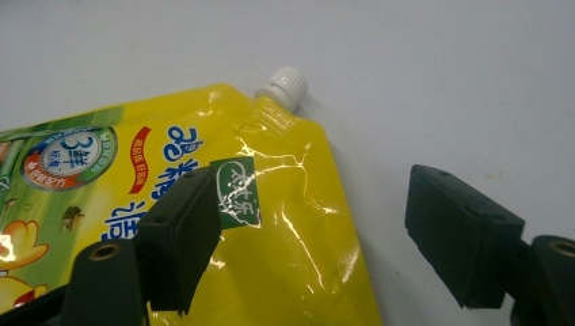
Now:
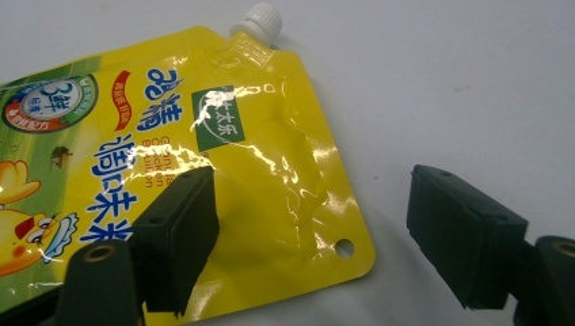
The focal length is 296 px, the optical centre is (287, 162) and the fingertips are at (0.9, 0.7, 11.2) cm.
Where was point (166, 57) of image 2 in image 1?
[187, 114]
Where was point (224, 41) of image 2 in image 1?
[247, 103]
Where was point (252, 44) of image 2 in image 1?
[276, 110]
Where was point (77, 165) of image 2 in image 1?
[88, 229]
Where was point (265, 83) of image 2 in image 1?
[286, 155]
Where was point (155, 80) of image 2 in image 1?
[174, 139]
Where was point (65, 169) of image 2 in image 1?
[75, 232]
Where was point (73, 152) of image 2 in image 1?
[85, 214]
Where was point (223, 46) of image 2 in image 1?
[245, 110]
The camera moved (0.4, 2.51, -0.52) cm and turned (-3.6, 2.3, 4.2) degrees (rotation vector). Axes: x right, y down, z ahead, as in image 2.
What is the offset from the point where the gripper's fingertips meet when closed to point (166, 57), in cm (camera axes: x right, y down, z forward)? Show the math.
Match in image 1: (187, 114)
Lens distortion: small
With the camera's turn undone = (187, 114) rotated by (3.6, -2.3, -4.2) degrees = (168, 102)
Shift in y = 102 - 57 = 45 px
Pixels from centre = 102 - 162 = -60 px
Depth = (focal length × move down - pixels from centre × move ahead) / shift = (296 × 2.51 - (-60) × (-0.52)) / 45 = (742.96 - 31.2) / 45 = 711.76 / 45 = 15.8 cm
Right of the camera = (x - centre x) × depth / focal length = (166 - 287) × 15.8 / 296 = -6.5 cm
Down from the camera = (y - centre y) × depth / focal length = (57 - 162) × 15.8 / 296 = -5.6 cm
Offset = (right, down, depth) - fingertips = (-6.5, -5.6, 15.8) - (0.9, 0.7, 11.2) = (-7.4, -6.3, 4.6) cm
Is that point where the fingertips would close? no
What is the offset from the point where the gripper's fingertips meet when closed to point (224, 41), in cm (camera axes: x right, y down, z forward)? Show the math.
Match in image 1: (247, 103)
Lens distortion: small
With the camera's turn undone = (247, 103) rotated by (3.6, -2.3, -4.2) degrees = (229, 87)
Shift in y = 87 - 41 = 46 px
Pixels from centre = 87 - 162 = -75 px
Depth = (focal length × move down - pixels from centre × move ahead) / shift = (296 × 2.51 - (-75) × (-0.52)) / 46 = (742.96 - 39) / 46 = 703.96 / 46 = 15.3 cm
Right of the camera = (x - centre x) × depth / focal length = (224 - 287) × 15.3 / 296 = -3.3 cm
Down from the camera = (y - centre y) × depth / focal length = (41 - 162) × 15.3 / 296 = -6.3 cm
Offset = (right, down, depth) - fingertips = (-3.3, -6.3, 15.3) - (0.9, 0.7, 11.2) = (-4.2, -7.0, 4.1) cm
Is that point where the fingertips would close? no
